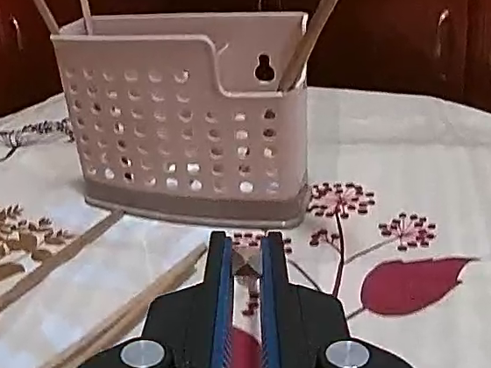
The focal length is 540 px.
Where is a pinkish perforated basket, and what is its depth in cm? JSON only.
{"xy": [181, 130], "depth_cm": 37.7}
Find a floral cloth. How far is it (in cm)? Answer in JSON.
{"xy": [487, 248], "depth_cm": 34.3}
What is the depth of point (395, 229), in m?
0.38
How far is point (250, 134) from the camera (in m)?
0.37
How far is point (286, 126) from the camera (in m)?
0.36
